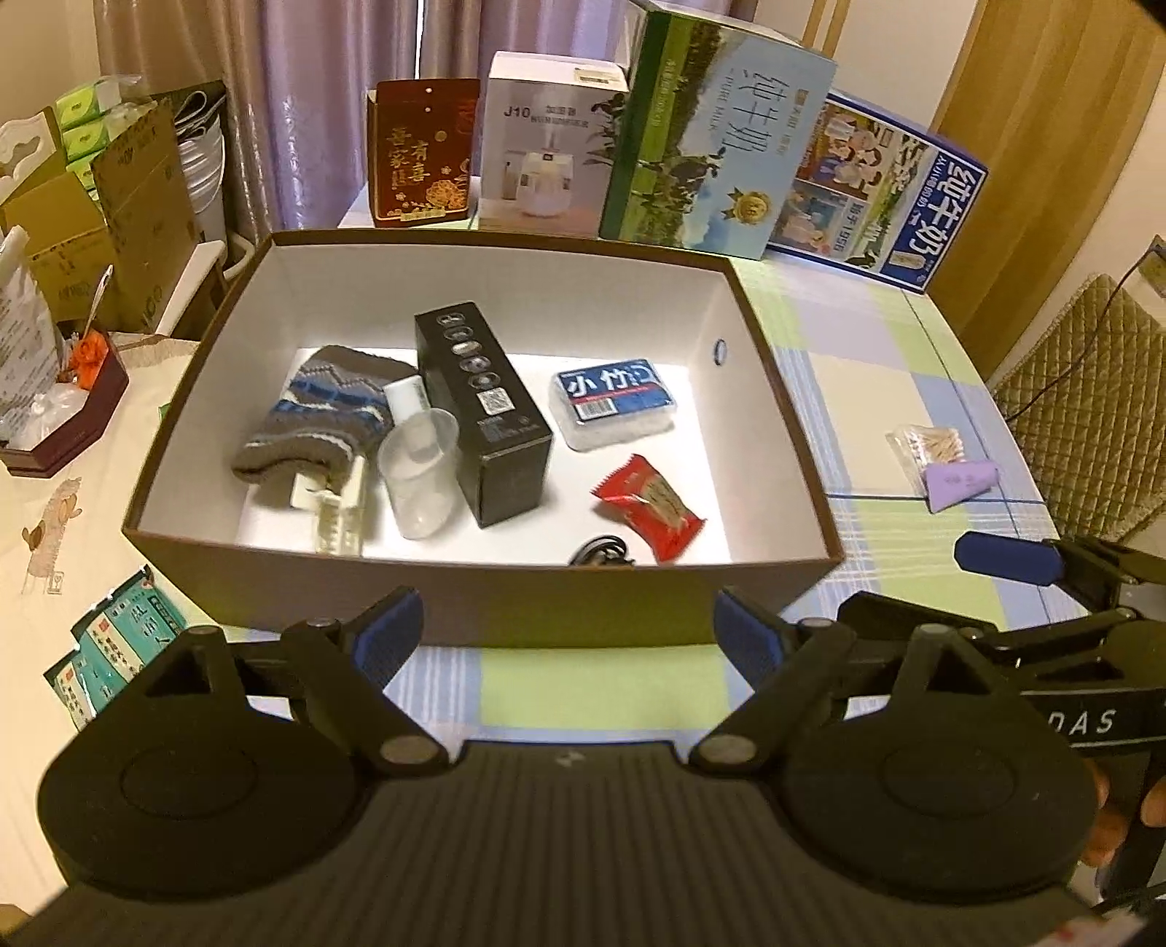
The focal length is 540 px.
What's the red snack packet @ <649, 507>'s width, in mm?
The red snack packet @ <649, 507>: about 37 mm.
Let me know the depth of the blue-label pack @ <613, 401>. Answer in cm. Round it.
Its depth is about 39 cm.
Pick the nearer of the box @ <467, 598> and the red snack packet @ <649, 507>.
The box.
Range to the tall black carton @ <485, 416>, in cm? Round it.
That's 30 cm.
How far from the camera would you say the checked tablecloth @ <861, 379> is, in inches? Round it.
Around 20 in.
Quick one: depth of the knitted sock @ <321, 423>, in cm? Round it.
31 cm.
